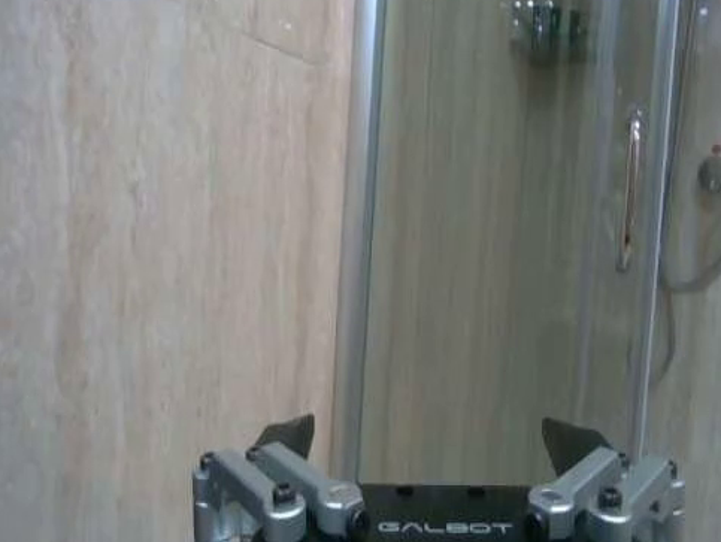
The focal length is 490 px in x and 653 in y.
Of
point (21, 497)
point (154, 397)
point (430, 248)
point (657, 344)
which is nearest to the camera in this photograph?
point (21, 497)

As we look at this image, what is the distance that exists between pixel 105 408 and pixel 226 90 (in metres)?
0.29

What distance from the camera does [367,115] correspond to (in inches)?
29.97

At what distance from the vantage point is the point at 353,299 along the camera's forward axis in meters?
0.77

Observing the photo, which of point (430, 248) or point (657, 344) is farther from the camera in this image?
point (657, 344)

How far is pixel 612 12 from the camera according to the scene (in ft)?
1.82

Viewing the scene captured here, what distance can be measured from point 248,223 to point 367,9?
324 millimetres

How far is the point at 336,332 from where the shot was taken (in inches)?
30.63

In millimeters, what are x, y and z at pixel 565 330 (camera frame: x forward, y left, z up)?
(603, -263, -57)

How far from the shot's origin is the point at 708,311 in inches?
44.83

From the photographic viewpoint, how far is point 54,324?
18.38 inches

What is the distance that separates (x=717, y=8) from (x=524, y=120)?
2.917 feet

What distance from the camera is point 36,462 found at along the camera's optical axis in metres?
0.46

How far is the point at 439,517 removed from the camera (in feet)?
0.42

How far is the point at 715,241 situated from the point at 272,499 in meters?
1.35

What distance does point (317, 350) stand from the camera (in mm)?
750

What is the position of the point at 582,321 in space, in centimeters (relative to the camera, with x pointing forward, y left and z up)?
(58.9, -28.0, -4.8)

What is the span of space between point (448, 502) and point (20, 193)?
44.7 centimetres

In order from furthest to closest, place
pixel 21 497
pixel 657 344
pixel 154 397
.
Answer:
1. pixel 657 344
2. pixel 154 397
3. pixel 21 497

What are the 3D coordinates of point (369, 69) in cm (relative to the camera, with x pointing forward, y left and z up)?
(75.9, -1.6, 23.5)

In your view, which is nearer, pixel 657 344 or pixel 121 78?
pixel 121 78

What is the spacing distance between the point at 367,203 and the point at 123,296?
1.208 ft
